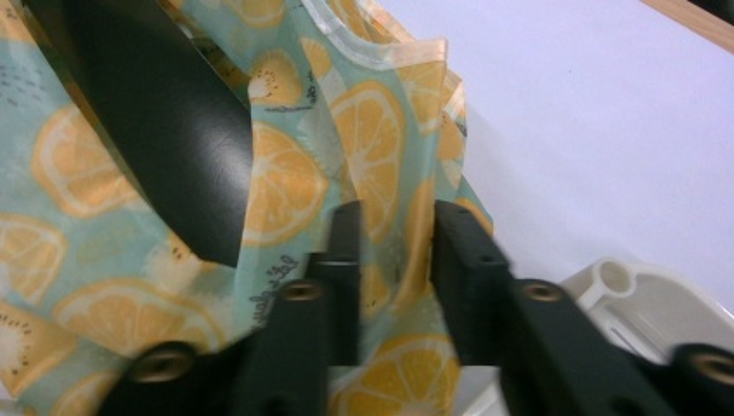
distant one of pixel (629, 276), pixel (501, 125): Pixel (501, 125).
pixel (459, 217) distance from lens: 0.09 m.
est. distance pixel (423, 134) to pixel (447, 19): 0.21 m.
d(pixel (459, 217), pixel (501, 125)): 0.15 m.
pixel (674, 250) / pixel (629, 276) distance: 0.08 m.
pixel (423, 134) depth from viewpoint: 0.09 m.
pixel (447, 19) camera depth: 0.26 m.
